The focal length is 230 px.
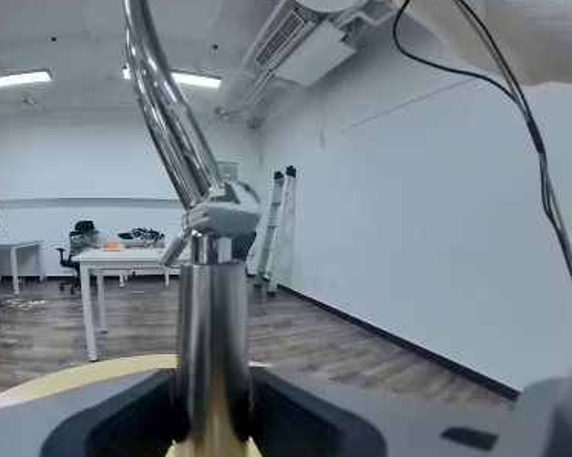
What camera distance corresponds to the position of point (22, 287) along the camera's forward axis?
6.233 feet

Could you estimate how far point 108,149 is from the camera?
3.131 meters

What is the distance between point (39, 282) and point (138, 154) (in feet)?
9.377

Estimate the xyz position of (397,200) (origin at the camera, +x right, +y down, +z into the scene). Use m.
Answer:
(1.082, -0.278, 2.292)

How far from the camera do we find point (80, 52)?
194.2 centimetres

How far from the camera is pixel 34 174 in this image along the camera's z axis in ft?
7.817

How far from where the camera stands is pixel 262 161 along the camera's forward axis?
450.5 cm

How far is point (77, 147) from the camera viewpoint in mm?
2825

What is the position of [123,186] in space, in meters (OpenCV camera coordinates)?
(-2.696, -0.804, 3.284)

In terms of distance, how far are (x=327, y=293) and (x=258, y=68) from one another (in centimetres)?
324.6

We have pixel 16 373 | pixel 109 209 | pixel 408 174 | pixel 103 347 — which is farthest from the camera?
pixel 109 209

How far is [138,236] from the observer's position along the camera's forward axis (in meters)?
3.129

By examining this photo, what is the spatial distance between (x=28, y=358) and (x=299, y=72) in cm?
393.6

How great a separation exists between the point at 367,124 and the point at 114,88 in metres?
3.709

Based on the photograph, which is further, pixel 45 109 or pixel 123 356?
pixel 45 109

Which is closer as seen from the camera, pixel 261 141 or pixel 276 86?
pixel 276 86

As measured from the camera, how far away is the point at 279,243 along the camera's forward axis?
3628 mm

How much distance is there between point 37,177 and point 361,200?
489.6 cm

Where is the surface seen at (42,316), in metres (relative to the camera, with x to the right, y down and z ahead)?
(-2.390, 0.876, 1.373)

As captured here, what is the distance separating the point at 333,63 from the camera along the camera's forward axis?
8.318 ft

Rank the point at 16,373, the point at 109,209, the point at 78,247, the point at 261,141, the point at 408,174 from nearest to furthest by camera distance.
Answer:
1. the point at 16,373
2. the point at 408,174
3. the point at 78,247
4. the point at 109,209
5. the point at 261,141

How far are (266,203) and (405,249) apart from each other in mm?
2611

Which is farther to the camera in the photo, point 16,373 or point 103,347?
point 103,347
